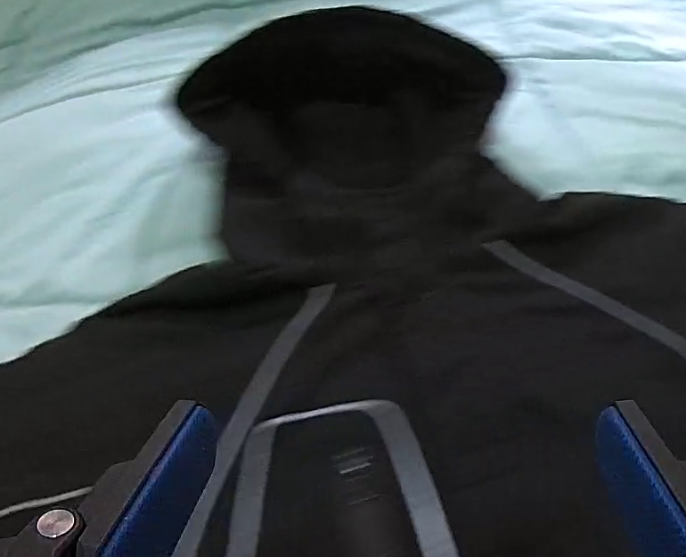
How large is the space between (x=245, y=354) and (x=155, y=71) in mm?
445

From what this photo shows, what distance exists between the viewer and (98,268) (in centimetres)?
39.3

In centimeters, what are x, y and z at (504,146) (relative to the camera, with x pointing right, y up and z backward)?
(14.1, 11.7, -46.3)

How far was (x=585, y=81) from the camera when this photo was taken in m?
0.536

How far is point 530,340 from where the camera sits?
0.302 metres

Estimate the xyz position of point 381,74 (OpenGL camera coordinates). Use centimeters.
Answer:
(3.1, 17.5, -45.1)

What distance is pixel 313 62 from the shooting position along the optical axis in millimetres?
440

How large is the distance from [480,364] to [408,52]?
27.6 cm

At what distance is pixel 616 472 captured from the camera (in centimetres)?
9.0

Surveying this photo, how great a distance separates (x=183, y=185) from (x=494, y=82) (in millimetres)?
275

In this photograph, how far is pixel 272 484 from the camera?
10.11 inches

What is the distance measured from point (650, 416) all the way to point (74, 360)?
337 millimetres

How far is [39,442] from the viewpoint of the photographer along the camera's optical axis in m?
0.265

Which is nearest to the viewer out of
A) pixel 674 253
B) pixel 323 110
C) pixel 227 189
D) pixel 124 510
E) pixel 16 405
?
pixel 124 510

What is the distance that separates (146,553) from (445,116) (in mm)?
418

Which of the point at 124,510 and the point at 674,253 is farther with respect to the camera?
the point at 674,253

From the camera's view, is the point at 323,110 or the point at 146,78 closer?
the point at 323,110

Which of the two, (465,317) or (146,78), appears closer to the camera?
(465,317)

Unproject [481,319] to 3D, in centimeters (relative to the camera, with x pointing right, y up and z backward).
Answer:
(8.1, -2.5, -31.8)

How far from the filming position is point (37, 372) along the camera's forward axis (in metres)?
0.306

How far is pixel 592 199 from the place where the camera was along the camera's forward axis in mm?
371

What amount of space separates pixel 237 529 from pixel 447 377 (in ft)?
0.450

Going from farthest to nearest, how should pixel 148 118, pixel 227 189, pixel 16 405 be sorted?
pixel 148 118 → pixel 227 189 → pixel 16 405
